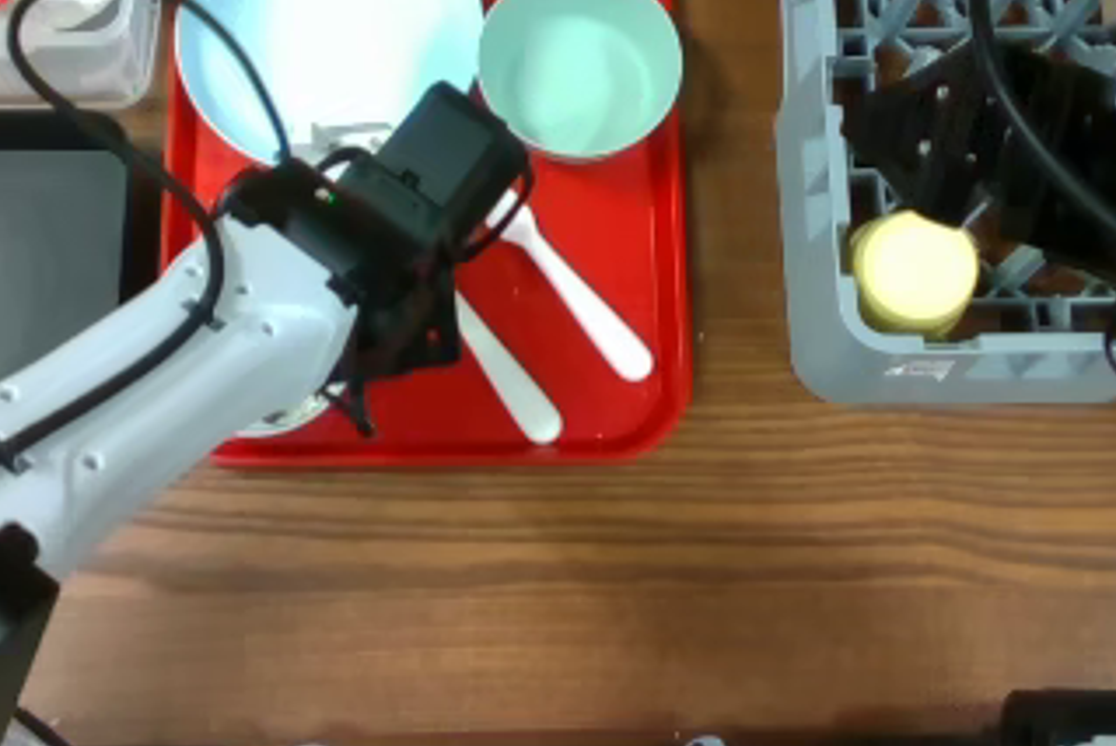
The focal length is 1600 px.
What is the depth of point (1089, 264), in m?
0.576
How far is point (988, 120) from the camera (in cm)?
56.2
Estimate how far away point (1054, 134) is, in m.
0.551
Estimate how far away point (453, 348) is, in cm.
77.9
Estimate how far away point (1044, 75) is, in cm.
55.9
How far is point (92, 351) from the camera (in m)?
0.508
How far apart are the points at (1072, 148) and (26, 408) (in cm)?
36.1
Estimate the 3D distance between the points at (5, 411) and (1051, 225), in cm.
35.6
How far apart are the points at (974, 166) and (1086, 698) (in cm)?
29.5
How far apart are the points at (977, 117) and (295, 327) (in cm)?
24.9
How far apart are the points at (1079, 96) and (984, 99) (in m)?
0.032
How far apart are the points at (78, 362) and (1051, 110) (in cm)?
33.9
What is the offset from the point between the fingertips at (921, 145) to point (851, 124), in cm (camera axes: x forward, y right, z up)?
-3.3, -3.7, 0.7
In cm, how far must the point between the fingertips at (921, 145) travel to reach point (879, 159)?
6.3
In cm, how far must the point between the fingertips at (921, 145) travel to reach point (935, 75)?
8.2
